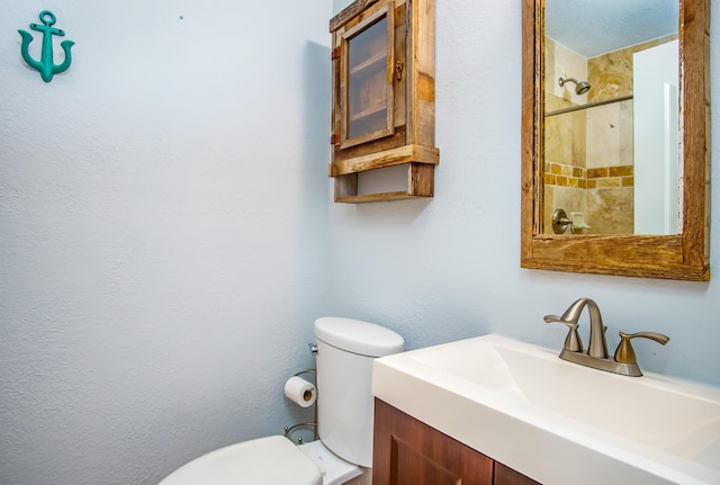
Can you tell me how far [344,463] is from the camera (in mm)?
1229

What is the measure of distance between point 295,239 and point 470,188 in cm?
77

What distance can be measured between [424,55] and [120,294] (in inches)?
47.2

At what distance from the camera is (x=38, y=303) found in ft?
3.56

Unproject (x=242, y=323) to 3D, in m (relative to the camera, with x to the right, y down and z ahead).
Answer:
(-0.44, 0.31, 1.44)

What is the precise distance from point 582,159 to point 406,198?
1.67 ft

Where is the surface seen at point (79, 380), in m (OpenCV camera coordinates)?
(-0.84, 0.41, 1.14)

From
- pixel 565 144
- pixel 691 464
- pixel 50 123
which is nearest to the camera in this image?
pixel 691 464

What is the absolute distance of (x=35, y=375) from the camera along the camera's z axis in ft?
3.55

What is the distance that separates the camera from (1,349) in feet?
3.41

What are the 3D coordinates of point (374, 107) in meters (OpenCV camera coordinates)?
(0.05, -0.46, 1.30)

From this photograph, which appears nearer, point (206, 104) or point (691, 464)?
point (691, 464)

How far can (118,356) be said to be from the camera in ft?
3.93

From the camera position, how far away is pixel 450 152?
1131 mm

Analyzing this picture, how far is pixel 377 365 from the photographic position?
0.79 metres

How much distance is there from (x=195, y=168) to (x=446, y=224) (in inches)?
34.5

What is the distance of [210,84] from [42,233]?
71cm

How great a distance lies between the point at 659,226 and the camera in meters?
0.73

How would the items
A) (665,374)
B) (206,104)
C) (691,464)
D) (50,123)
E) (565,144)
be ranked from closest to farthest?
(691,464) → (665,374) → (565,144) → (50,123) → (206,104)

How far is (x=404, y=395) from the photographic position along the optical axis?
0.72 m

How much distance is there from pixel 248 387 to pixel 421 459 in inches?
37.4

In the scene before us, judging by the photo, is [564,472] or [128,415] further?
[128,415]

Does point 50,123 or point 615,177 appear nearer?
point 615,177
